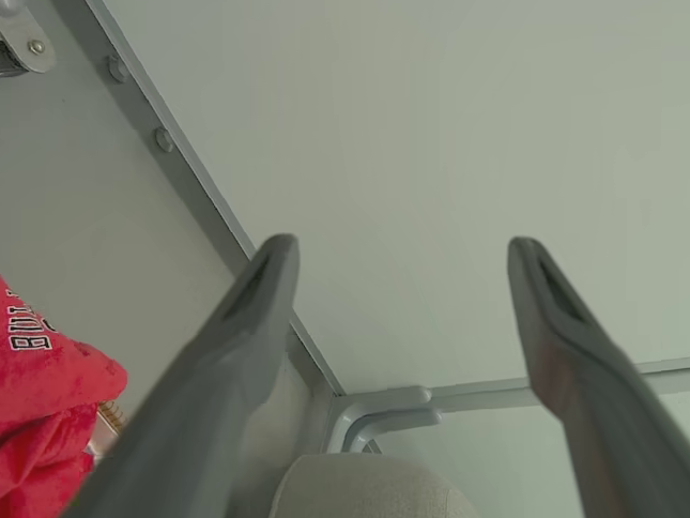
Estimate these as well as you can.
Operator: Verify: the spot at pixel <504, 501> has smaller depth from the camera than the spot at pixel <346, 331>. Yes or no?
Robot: No
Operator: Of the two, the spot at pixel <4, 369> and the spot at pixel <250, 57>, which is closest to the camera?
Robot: The spot at pixel <4, 369>
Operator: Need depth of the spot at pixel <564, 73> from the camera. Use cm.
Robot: 54.4 cm
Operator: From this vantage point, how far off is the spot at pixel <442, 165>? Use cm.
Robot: 65.5 cm
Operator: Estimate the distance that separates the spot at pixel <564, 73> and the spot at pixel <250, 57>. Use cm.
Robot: 36.3 cm
